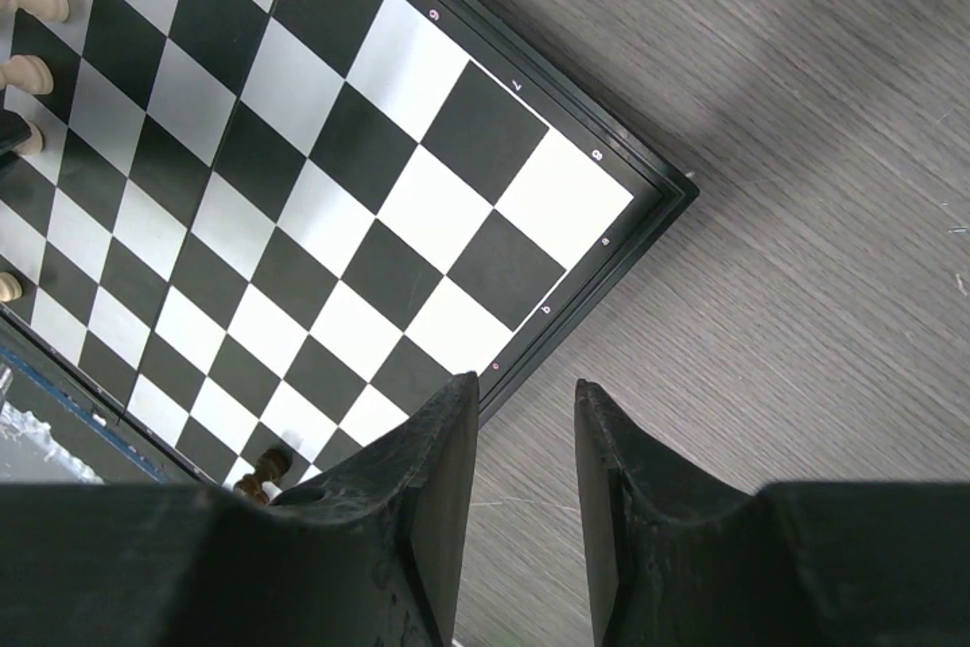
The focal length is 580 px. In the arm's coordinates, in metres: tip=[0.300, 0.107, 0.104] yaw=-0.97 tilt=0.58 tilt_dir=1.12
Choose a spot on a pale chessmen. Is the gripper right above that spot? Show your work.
Pale chessmen: pixel (0, 289)
Spot straight below the gripper: (587, 299)
Offset right in the picture ≈ -0.325 m
Offset up in the picture ≈ -0.031 m
Picture right, in the arm's axes = (cos(yaw), sin(yaw)) = (cos(-0.97), sin(-0.97)) = (0.565, -0.825)
Picture up, in the arm's axes = (-sin(yaw), cos(yaw)) = (0.825, 0.565)
Move = offset right × picture right + offset up × picture up = -0.325 × (0.565, -0.825) + (-0.031) × (0.825, 0.565) = (-0.209, 0.251) m
Target = tip + move = (0.300, 0.107) + (-0.209, 0.251) = (0.091, 0.358) m
Distance to move = √((-0.209)² + 0.251²) = 0.327 m
Lined up (within 0.02 m)? 0.327 ≥ 0.02, so no
